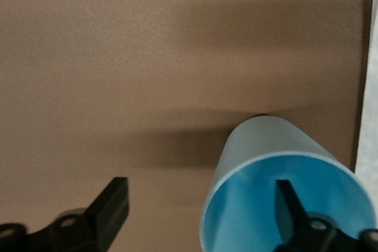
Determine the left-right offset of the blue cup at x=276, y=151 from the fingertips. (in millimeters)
right by 34mm
